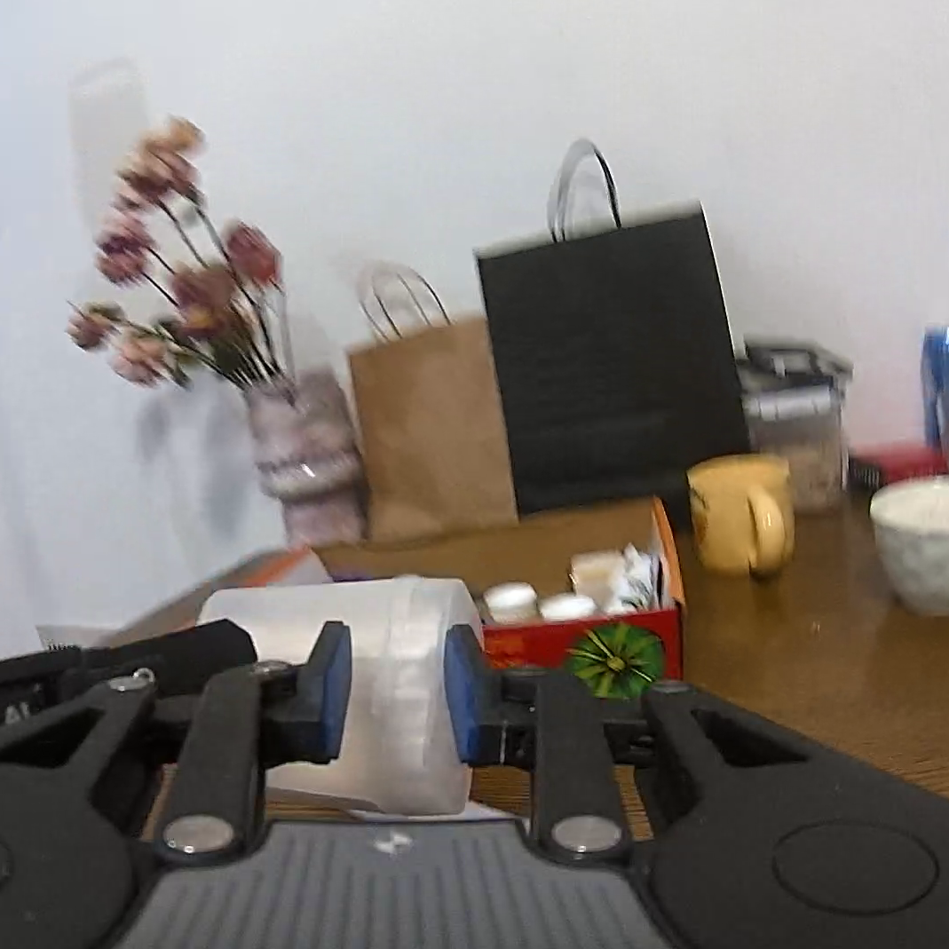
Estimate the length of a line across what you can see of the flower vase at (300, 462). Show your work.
Physical span ~ 12.8 cm
Endpoints: (258, 471), (356, 451)
Apparent span = sqrt((356 - 258)**2 + (471 - 451)**2) = 100 px
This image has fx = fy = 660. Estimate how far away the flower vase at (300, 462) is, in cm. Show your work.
Distance from the camera = focal length * physical span / apparent span = 660 * 12.8 / 100 = 84.5 cm
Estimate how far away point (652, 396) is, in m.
0.625
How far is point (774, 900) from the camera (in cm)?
4.1
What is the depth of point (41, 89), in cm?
102.2
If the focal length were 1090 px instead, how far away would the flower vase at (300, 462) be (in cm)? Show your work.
Distance from the camera = focal length * physical span / apparent span = 1090 * 12.8 / 100 = 139.5 cm
